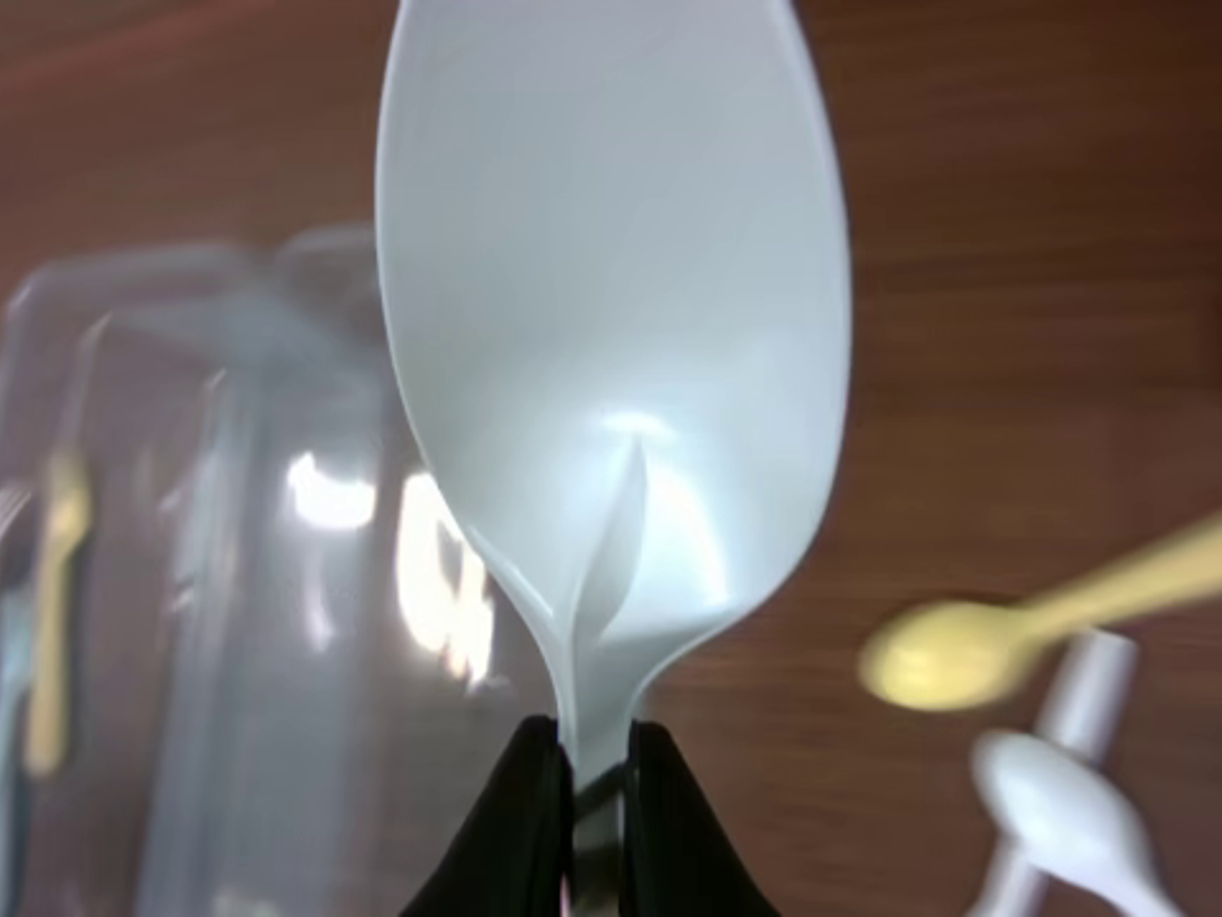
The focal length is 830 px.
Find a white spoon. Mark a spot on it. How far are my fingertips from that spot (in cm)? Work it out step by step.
Where the fingertips would meet: at (591, 759), depth ≈ 9.5 cm
White spoon: at (1055, 803), depth ≈ 26.7 cm
Forward = object depth - fingertip depth = 26.7 - 9.5 = 17.2 cm
Right of the fingertips ≈ 15.1 cm
Down from the fingertips ≈ 7.9 cm
Total distance = √(forward² + right² + down²) = √(17.2² + 15.1² + 7.9²) = 24.2 cm
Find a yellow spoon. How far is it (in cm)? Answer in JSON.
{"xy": [948, 658], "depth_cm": 27.9}
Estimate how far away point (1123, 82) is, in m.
0.312
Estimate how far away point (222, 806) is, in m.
0.365
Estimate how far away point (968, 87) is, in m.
0.329
